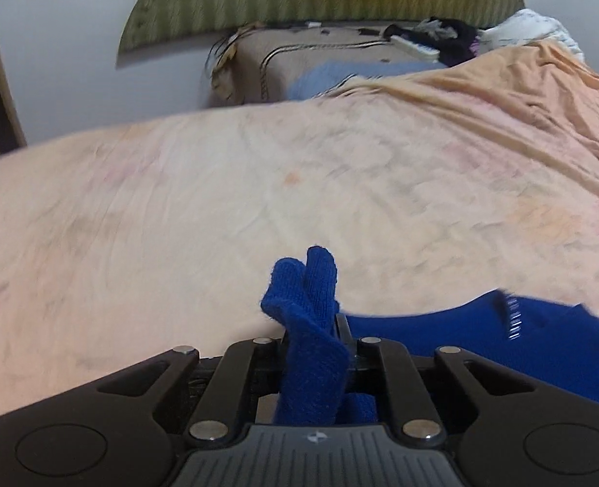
How much is the distance from pixel (483, 283) to the blue knit garment located at (563, 350)? Roughly is fine.

~10 centimetres

Distance of the blue knit garment located at (563, 350) from the lens? Roughly is fine.

~24 centimetres

Could you estimate how far pixel (513, 111) is from the camera? Roughly is fine.

~51 centimetres

Tell me how far into the scene pixel (352, 193) sits, measured from the camera. Roughly is fine.

~39 centimetres

Tell me how far into the scene pixel (299, 178) sits, measured from the camera. Roughly is fine.

~41 centimetres

What's the range from the camera to pixel (483, 283)? Roughly is fine.

~30 centimetres

Pixel (415, 124) or pixel (58, 216), farther from camera?

pixel (415, 124)

